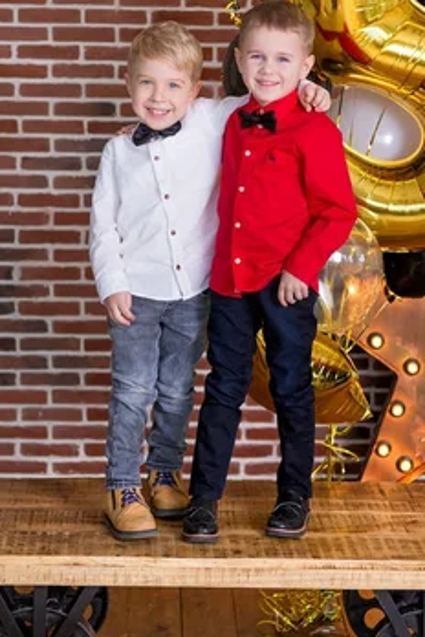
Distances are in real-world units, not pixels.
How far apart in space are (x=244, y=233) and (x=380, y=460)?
1.40 metres

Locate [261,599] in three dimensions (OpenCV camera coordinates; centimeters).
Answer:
(11, 66, 345)

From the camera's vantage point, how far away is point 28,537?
2.80 metres

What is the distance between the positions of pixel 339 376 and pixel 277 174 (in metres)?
0.55

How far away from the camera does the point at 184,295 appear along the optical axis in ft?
9.39

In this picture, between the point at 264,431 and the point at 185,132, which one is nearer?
the point at 185,132

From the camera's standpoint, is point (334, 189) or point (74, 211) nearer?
point (334, 189)

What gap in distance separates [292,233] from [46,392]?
1605mm

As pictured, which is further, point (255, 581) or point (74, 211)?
point (74, 211)

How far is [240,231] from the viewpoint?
277 centimetres

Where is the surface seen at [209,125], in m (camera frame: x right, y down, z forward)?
(-0.01, -0.38, 2.85)

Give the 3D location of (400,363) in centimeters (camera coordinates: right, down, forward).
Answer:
(51, 12, 396)

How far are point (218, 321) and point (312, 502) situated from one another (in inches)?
18.2

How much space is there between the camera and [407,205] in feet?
9.90

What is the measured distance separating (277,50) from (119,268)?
531 millimetres

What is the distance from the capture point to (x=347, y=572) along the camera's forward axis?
2.71 m

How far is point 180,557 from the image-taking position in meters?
2.71

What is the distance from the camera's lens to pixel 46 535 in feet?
9.23

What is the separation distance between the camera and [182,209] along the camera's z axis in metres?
2.82

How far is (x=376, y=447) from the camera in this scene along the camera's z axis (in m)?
3.98

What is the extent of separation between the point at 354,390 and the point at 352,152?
0.51 metres
